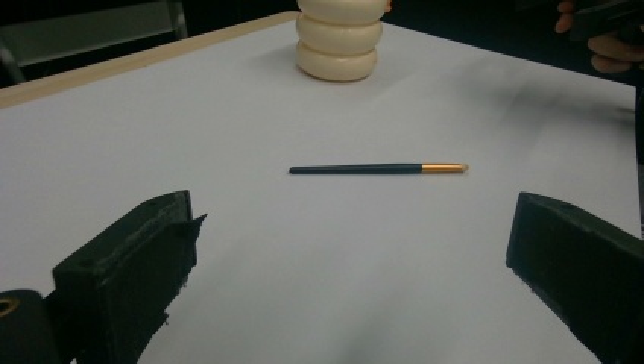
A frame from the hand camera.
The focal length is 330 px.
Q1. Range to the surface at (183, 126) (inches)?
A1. 12.0

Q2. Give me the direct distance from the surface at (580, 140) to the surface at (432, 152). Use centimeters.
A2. 17.4

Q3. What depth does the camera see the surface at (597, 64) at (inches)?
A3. 13.9

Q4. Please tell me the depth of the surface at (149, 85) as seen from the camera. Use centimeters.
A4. 35.7

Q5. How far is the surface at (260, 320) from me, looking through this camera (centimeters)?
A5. 17.7

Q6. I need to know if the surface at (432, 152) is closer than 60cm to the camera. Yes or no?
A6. Yes.

